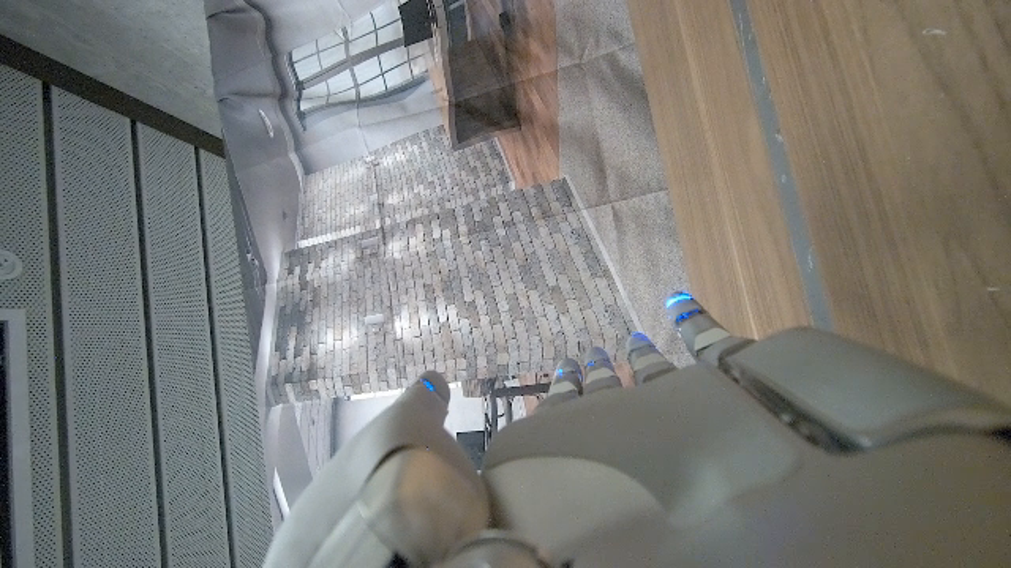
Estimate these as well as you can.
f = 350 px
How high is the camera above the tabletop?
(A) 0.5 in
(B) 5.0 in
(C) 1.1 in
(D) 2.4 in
B
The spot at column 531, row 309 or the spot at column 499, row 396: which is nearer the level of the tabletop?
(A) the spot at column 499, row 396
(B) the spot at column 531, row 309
B
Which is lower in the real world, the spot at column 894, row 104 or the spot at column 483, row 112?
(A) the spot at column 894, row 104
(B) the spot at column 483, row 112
A
